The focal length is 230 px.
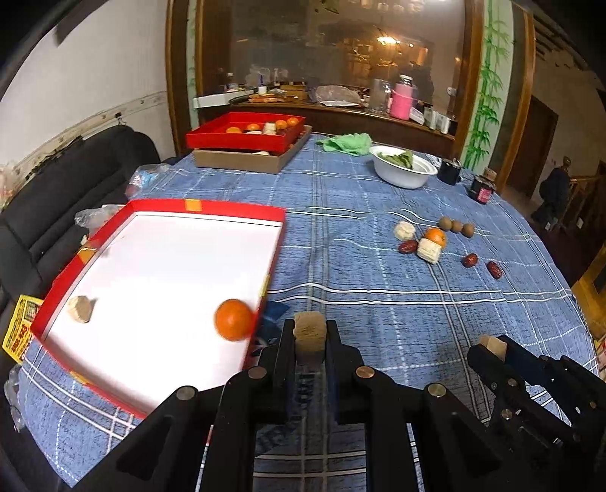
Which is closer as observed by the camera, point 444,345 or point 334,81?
point 444,345

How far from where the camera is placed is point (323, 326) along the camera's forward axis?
0.109 meters

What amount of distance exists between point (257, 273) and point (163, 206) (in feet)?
0.658

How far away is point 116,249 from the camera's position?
245mm

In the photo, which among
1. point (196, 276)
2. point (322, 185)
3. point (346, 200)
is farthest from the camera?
point (322, 185)

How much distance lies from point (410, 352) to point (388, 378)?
0.137 m

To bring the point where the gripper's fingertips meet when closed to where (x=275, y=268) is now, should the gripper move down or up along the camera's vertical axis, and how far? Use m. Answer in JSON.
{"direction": "up", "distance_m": 0.034}

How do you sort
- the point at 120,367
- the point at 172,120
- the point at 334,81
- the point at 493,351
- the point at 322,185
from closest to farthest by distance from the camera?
the point at 493,351 < the point at 120,367 < the point at 322,185 < the point at 334,81 < the point at 172,120

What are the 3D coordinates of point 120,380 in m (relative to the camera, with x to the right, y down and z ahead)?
(-0.160, 0.097, 0.137)

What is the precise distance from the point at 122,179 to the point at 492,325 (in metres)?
1.374

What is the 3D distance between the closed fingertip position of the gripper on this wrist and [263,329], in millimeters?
78

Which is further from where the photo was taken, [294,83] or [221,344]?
[294,83]

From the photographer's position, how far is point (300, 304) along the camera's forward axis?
0.696 feet

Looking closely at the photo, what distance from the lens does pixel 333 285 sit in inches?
9.30

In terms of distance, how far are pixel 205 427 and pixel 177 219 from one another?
307 millimetres

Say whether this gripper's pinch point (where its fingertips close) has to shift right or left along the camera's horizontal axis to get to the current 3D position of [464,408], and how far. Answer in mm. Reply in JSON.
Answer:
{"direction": "right", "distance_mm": 52}

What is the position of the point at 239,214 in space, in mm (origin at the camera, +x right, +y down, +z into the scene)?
(-88, -72, 298)

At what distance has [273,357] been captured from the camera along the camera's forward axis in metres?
0.091

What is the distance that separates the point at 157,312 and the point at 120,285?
0.073 m

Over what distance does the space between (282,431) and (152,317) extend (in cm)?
15.6

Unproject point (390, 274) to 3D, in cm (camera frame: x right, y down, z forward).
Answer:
(9.8, 0.7, 25.4)

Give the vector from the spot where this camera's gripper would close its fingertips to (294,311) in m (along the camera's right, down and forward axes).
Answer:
(-0.009, 0.004, 0.075)

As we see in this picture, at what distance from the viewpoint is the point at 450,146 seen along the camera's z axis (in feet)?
2.284

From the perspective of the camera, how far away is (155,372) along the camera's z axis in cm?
15.2

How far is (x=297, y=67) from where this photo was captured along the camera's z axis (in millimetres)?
801

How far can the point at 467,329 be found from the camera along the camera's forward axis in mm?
203

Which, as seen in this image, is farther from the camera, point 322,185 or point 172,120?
point 172,120
